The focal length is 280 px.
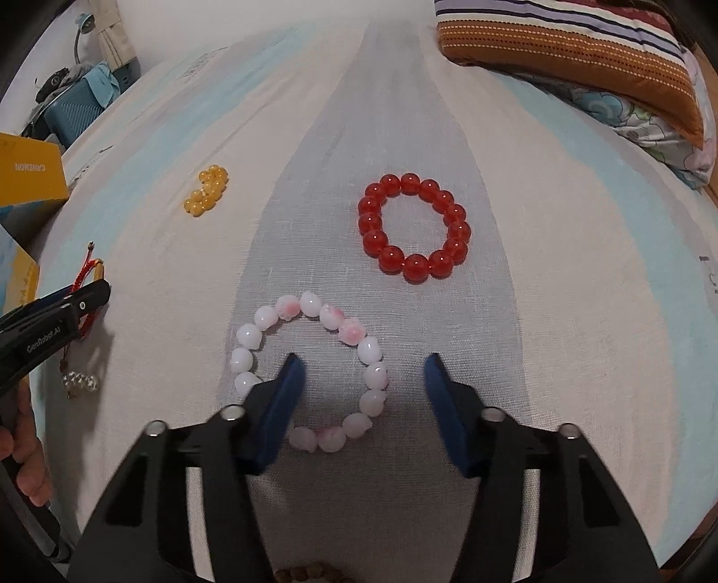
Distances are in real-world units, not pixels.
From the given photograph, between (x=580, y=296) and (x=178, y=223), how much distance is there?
11.04 inches

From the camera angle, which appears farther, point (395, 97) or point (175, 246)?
point (395, 97)

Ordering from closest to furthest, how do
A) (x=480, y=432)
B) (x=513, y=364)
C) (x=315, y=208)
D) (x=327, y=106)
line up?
1. (x=480, y=432)
2. (x=513, y=364)
3. (x=315, y=208)
4. (x=327, y=106)

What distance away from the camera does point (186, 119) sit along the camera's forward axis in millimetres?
297

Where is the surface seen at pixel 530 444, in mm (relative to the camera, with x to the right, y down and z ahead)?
(49, 45, 63)

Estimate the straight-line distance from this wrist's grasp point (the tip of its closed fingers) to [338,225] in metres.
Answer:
0.084

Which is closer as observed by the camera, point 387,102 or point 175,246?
point 175,246

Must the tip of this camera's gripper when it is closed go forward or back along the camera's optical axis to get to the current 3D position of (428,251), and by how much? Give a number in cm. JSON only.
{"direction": "forward", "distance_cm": 2.1}

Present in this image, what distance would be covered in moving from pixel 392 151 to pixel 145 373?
0.233 m

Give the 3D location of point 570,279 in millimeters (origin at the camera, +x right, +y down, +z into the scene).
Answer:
(129, -8, 140)

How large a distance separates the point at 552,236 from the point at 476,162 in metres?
0.089

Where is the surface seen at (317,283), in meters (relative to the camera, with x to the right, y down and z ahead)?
(-0.026, -0.005, 0.141)

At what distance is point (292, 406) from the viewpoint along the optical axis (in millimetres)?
96

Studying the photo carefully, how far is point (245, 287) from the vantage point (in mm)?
140

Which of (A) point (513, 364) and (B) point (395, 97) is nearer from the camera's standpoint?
(A) point (513, 364)

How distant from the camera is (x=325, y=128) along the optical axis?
0.755ft

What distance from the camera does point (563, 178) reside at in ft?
0.635

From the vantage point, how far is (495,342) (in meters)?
0.124

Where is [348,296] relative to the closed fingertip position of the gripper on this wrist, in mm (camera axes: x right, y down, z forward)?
(-10, -34, 9)

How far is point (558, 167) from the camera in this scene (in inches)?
8.05

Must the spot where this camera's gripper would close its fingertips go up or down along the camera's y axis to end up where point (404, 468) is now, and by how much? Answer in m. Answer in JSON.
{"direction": "down", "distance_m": 0.037}

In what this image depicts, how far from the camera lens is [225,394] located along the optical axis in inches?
4.40

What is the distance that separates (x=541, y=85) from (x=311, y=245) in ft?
2.207

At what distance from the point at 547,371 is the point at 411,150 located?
0.189 metres

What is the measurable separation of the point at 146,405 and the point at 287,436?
0.282 ft

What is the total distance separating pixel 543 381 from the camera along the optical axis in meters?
0.112

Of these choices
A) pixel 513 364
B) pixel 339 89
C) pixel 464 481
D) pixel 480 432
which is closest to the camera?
pixel 480 432
